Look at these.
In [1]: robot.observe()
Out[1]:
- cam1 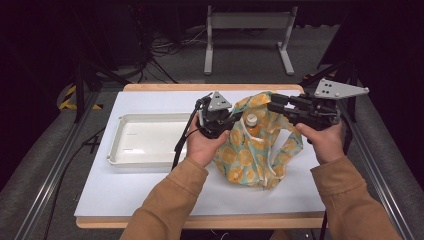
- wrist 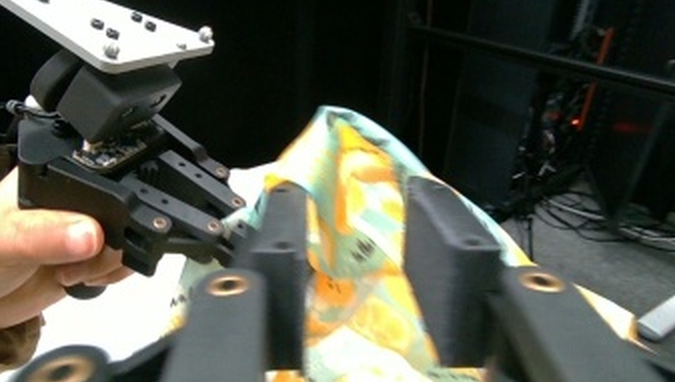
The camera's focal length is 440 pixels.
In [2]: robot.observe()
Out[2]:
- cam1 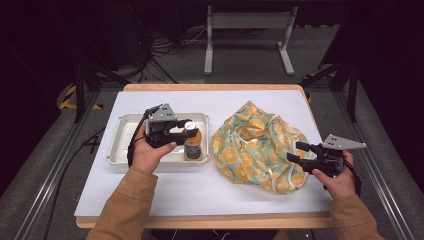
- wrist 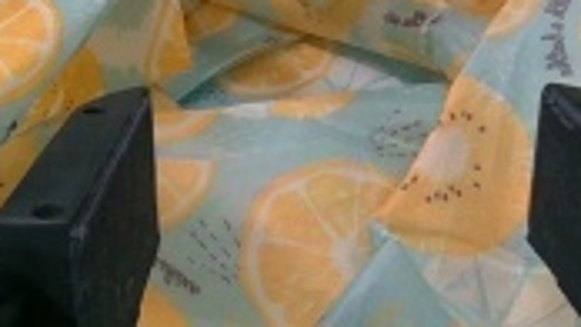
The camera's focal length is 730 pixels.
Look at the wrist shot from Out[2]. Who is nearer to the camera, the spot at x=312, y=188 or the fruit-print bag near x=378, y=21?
the spot at x=312, y=188
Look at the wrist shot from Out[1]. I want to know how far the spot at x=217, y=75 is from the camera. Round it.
4 ft
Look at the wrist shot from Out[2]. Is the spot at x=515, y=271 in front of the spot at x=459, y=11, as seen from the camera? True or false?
true
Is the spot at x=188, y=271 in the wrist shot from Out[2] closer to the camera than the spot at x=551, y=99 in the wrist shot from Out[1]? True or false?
true
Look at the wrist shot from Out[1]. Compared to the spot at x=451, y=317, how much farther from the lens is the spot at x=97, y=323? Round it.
1 ft
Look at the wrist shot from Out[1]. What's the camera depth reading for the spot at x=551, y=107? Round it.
6 ft
